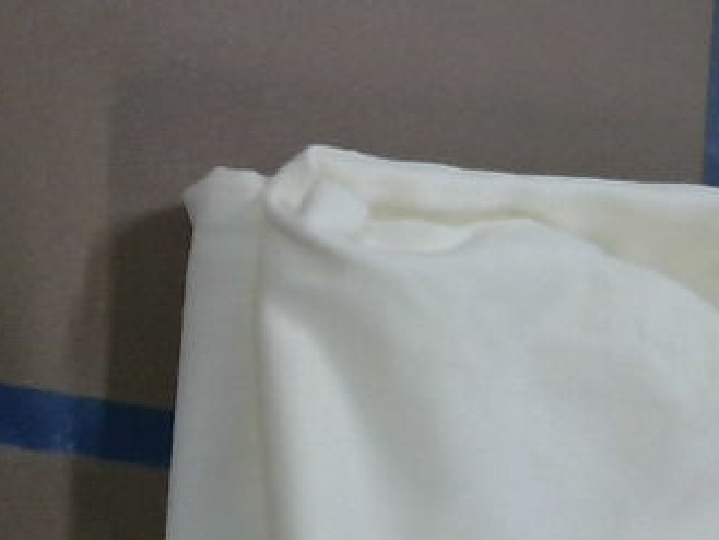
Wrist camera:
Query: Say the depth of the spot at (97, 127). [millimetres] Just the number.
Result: 177
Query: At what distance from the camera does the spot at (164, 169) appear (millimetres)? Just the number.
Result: 185
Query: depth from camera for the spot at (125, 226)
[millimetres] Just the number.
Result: 181
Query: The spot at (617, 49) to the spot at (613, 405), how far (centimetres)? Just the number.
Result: 9.1
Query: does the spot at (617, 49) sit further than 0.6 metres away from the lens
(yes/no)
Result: no
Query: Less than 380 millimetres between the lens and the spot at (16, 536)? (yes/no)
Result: yes
